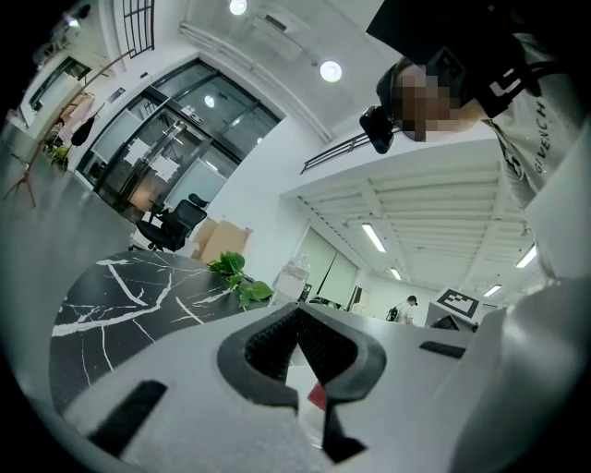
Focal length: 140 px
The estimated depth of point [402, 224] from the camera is 2.4 m.
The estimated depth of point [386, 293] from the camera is 4.8 m.
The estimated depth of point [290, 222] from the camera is 3.4 m.
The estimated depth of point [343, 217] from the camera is 3.3 m.
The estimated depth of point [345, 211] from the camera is 3.0 m.
